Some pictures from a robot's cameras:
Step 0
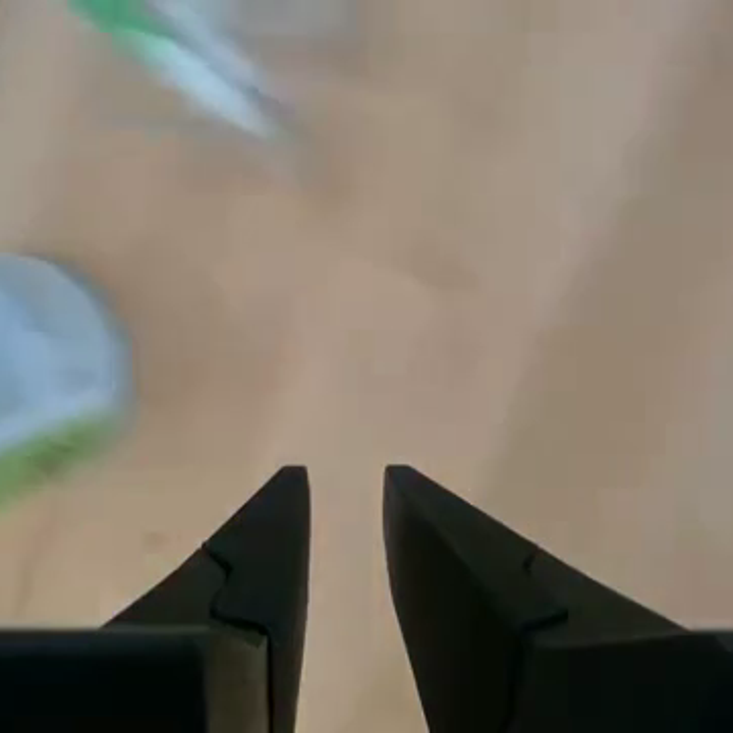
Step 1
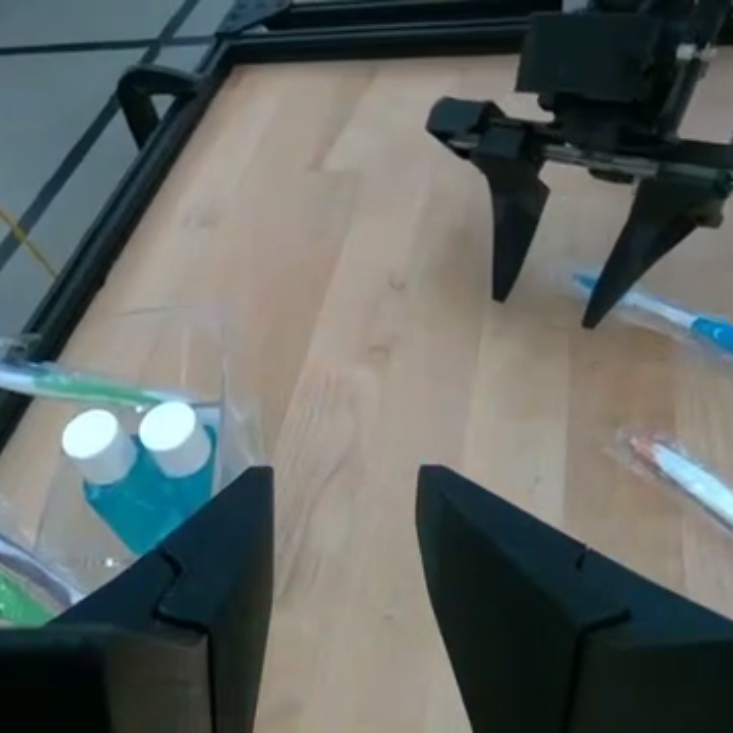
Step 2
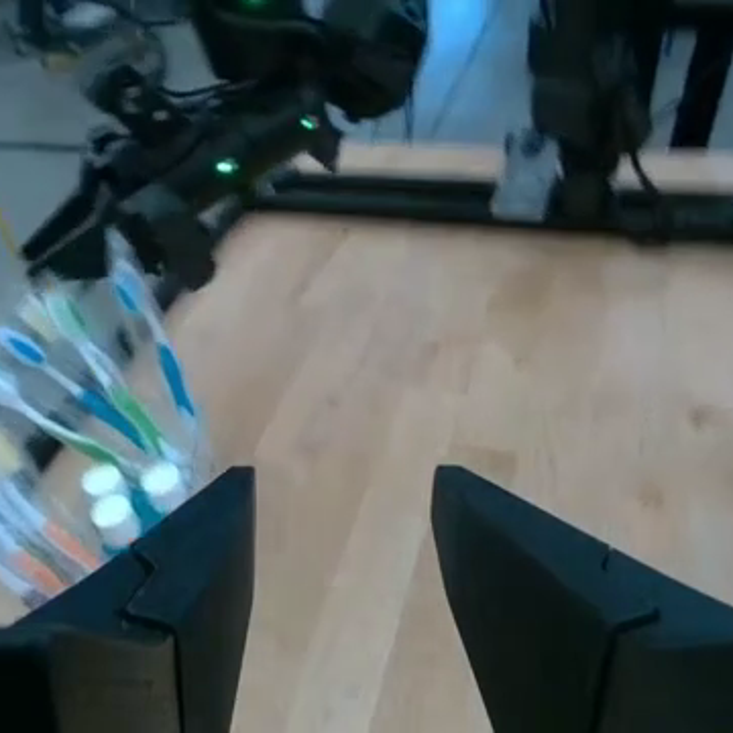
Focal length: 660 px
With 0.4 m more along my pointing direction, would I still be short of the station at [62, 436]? No
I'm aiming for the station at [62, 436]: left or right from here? left
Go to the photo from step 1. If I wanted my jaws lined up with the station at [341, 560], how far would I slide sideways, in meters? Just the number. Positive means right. 0.017
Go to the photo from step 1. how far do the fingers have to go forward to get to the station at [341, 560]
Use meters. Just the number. 0.154
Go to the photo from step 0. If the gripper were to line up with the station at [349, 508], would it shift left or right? right
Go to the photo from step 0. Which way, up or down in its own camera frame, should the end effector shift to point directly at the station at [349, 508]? down
